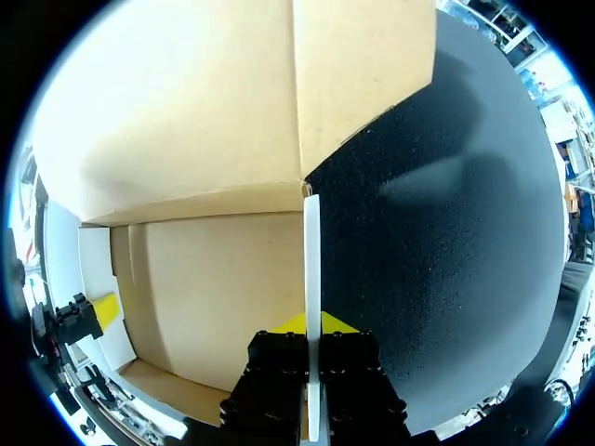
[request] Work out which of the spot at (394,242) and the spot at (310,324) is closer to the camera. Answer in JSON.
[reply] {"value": "spot at (310,324)"}
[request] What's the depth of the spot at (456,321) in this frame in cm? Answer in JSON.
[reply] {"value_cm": 11}
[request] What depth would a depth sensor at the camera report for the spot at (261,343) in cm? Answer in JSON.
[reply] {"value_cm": 7}
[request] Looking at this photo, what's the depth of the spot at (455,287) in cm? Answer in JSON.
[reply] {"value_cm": 11}
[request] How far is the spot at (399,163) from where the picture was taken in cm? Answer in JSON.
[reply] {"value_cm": 11}
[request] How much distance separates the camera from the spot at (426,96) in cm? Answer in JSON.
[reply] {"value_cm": 11}
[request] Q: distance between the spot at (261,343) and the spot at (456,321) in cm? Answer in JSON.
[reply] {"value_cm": 14}
